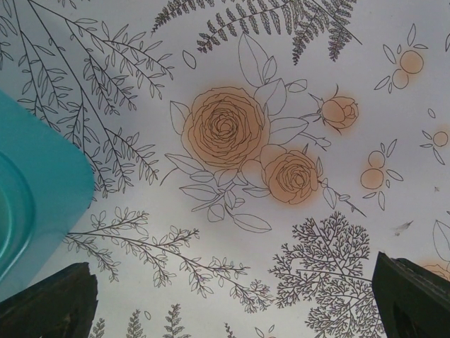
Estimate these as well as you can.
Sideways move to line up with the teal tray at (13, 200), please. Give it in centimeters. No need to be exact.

For the fingers to line up with the teal tray at (13, 200), the hand should shift 6 centimeters to the left.

